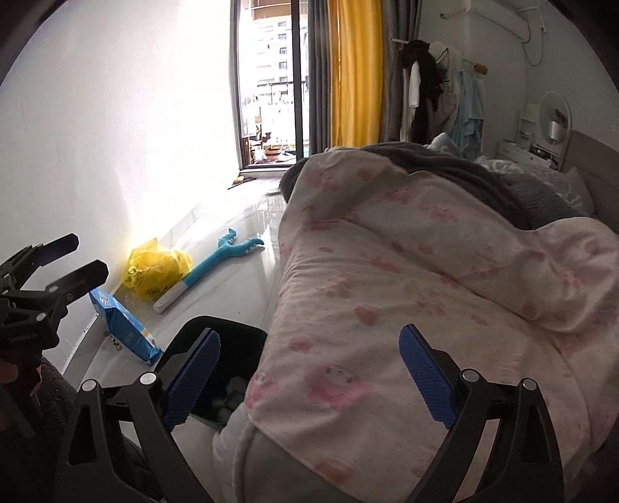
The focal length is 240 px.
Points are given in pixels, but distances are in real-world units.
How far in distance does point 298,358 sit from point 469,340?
0.213 meters

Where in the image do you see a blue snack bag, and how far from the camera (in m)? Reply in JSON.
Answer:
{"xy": [124, 333], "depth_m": 0.543}

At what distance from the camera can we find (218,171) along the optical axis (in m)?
1.827

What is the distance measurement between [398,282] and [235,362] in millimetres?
477

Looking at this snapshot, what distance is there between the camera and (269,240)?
1276 mm

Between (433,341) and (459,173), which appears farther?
(459,173)

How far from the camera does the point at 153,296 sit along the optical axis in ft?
2.886

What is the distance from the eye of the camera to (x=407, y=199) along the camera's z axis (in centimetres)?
40.9

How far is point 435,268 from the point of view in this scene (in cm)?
35.8

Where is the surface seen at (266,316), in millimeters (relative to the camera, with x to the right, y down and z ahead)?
(-156, 205, 855)

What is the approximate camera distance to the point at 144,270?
0.829 m

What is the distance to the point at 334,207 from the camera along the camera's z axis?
1.554 ft

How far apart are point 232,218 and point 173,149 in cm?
62.0

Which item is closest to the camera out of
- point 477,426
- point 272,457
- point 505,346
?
point 477,426

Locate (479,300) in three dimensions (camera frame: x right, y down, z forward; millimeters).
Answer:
(263, 62, 295)

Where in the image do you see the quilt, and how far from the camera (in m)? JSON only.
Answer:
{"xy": [426, 290], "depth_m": 0.316}

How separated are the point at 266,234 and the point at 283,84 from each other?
2.138 m

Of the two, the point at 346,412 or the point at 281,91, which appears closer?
the point at 346,412

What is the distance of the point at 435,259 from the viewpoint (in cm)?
35.5
